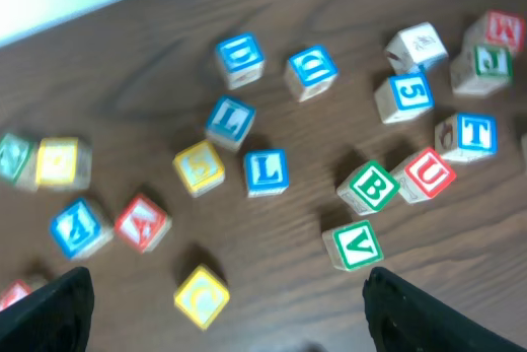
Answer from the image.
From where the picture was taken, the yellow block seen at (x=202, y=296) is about 231 mm away.
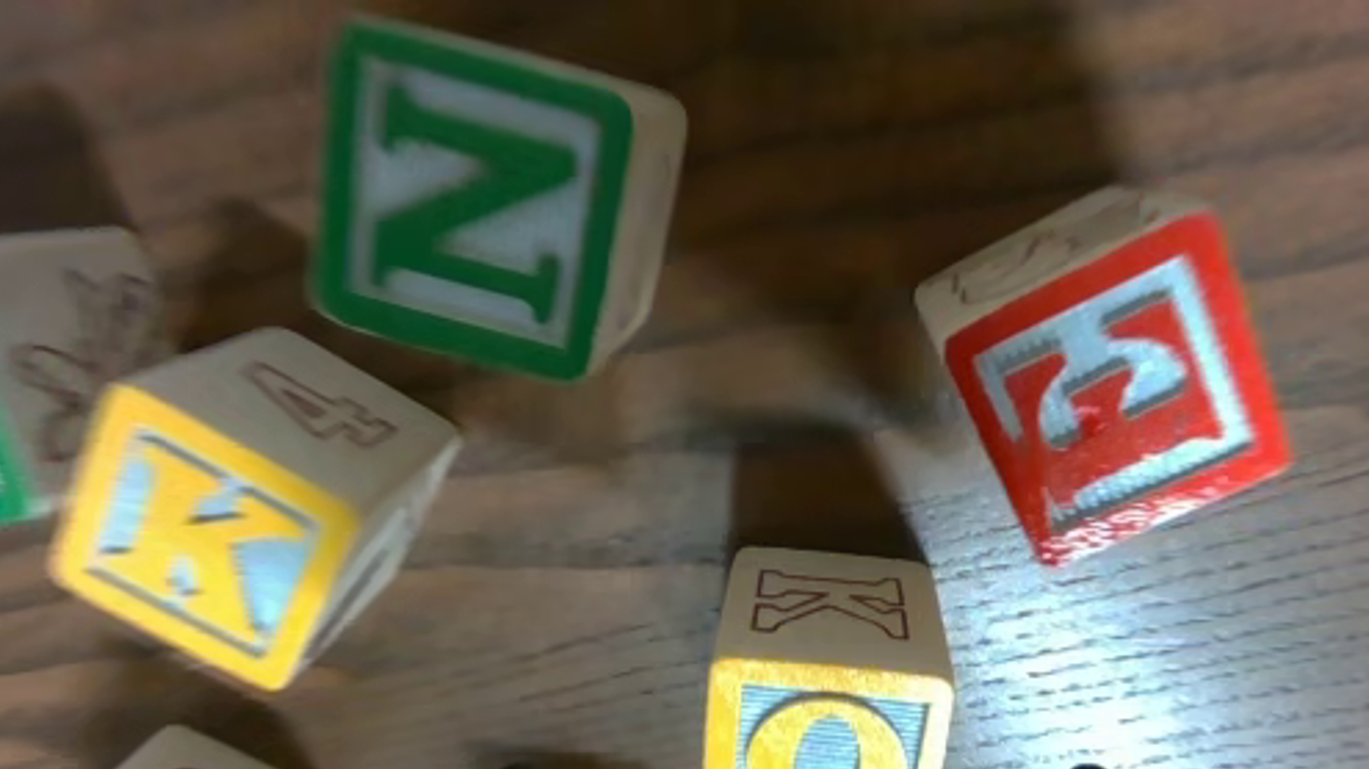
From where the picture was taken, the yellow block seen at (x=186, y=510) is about 102 mm away.
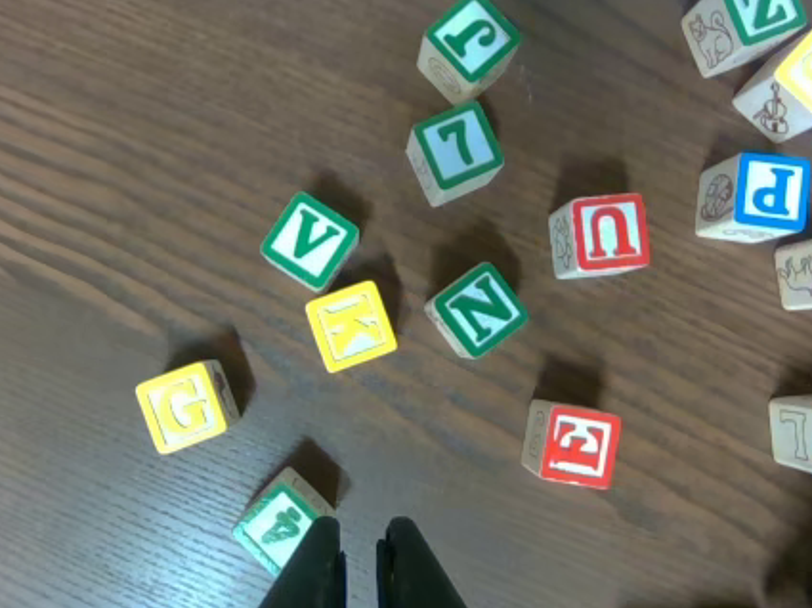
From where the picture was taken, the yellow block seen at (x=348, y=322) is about 250 mm away.
